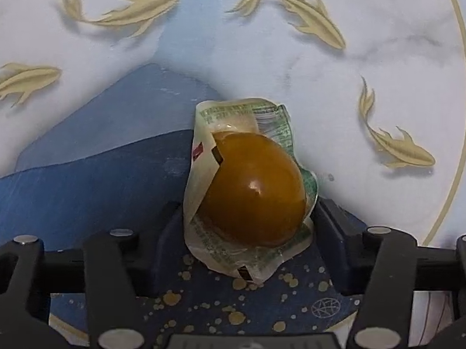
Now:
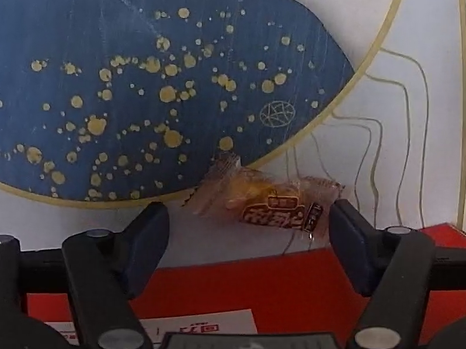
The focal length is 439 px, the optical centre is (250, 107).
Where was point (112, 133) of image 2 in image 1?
[185, 306]
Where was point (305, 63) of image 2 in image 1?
hidden
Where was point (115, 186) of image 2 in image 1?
hidden
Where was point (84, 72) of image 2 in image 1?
hidden
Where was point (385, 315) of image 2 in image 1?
on the gripper
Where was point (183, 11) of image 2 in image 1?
hidden
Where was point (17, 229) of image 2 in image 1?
out of view
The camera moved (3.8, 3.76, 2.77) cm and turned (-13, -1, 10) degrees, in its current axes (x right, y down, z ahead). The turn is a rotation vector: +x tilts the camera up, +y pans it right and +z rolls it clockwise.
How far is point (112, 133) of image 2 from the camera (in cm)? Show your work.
Same point in image 1: (185, 306)
Lens distortion: too large to triangulate
Estimated depth: about 15.7 cm
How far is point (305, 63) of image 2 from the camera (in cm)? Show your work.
Same point in image 1: hidden, so can't triangulate
Estimated depth: about 16.4 cm
